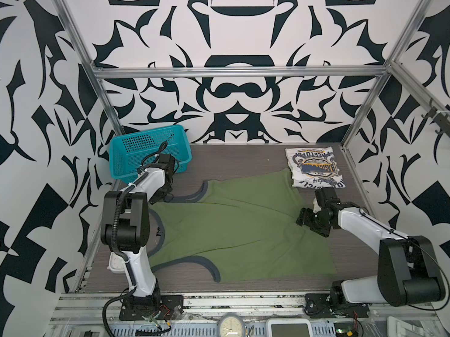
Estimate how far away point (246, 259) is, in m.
0.848
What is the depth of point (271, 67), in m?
0.936
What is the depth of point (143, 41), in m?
0.877
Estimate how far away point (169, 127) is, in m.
1.164
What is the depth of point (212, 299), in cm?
77.6
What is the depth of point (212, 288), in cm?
79.7
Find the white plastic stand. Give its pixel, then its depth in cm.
(403, 332), 68.9 cm
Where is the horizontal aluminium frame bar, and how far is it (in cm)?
(275, 71), 95.3 cm
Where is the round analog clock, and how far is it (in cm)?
(230, 327), 68.0 cm
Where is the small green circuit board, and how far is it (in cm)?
(348, 331), 71.5 cm
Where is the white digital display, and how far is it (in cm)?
(290, 334), 67.0 cm
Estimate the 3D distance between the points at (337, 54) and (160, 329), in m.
1.173
